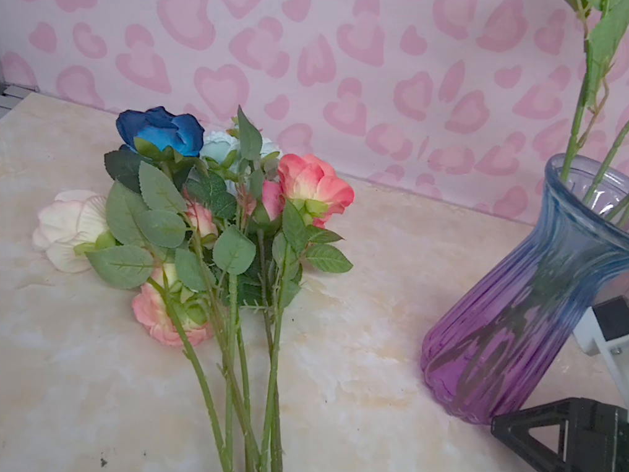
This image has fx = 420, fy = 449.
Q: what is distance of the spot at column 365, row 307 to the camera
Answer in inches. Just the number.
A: 17.6
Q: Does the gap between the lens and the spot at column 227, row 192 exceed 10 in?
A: yes
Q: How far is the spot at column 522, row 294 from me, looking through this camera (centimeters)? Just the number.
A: 31.6
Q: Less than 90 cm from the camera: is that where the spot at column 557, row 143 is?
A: yes
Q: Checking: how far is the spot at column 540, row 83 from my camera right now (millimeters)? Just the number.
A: 589
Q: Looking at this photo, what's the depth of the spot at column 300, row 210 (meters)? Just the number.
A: 0.437
